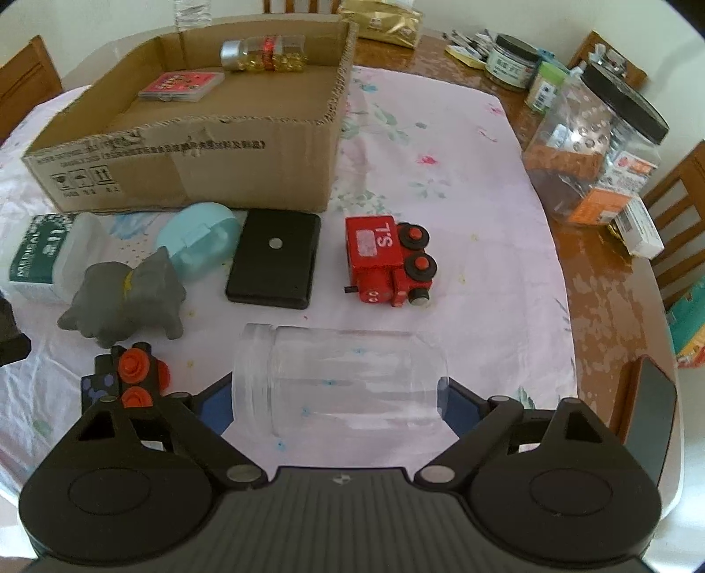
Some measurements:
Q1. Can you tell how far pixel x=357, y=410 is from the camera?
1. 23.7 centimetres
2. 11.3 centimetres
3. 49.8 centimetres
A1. 2

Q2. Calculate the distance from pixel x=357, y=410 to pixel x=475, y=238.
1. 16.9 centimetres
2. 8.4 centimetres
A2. 1

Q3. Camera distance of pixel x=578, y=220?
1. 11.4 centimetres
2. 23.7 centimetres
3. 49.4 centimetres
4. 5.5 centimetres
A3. 2

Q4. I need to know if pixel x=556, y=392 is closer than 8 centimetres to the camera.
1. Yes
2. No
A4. 2

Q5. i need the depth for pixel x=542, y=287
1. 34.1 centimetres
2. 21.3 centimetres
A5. 2

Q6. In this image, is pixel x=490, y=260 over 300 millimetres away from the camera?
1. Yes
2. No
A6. 2

